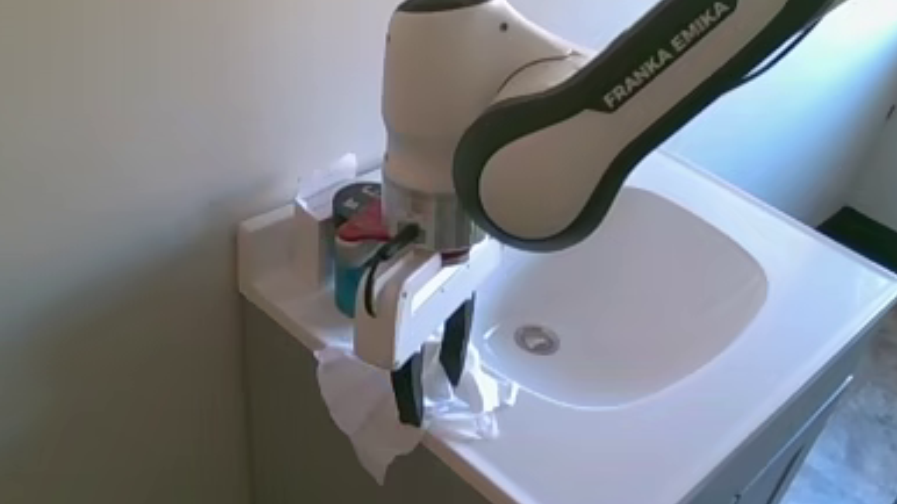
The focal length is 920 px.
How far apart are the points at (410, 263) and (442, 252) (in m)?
0.028
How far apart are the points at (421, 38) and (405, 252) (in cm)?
15.2
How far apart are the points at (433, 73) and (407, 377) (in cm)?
24.8
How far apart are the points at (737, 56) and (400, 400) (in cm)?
39.4
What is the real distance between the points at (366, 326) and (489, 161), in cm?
18.0
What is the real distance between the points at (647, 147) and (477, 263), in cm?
26.2
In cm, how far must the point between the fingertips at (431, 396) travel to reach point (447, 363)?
3.7
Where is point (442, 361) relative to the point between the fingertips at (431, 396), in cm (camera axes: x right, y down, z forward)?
1.0, -3.1, 1.9
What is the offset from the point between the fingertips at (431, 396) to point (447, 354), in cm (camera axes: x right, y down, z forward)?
1.4, -3.7, 1.2
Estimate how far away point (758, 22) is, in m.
0.498
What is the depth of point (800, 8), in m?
0.493
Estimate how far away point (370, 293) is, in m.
0.653
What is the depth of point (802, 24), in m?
0.499
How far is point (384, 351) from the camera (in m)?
0.679
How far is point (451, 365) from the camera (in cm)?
84.0
